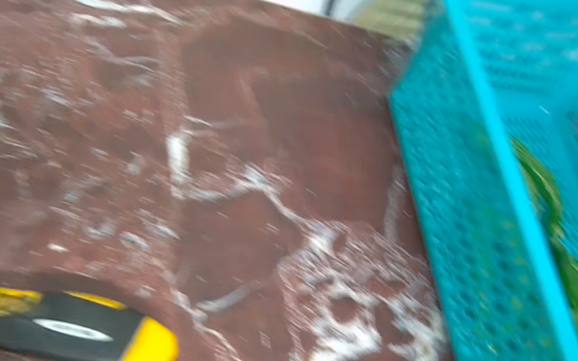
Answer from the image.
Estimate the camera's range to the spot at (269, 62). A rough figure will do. 39 cm
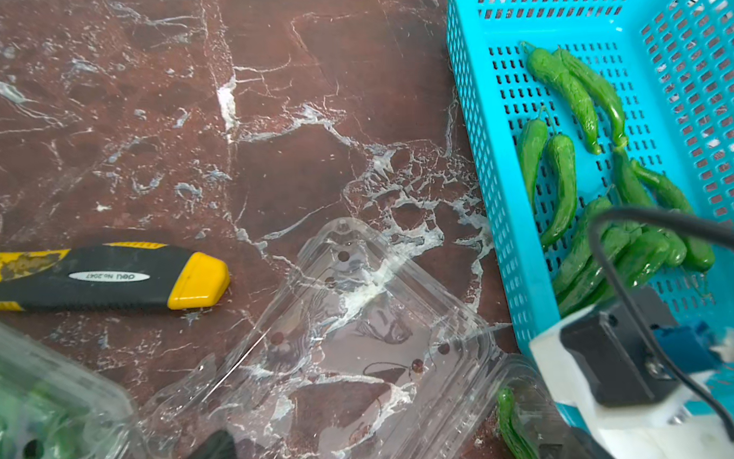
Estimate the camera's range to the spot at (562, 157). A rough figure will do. 29 cm
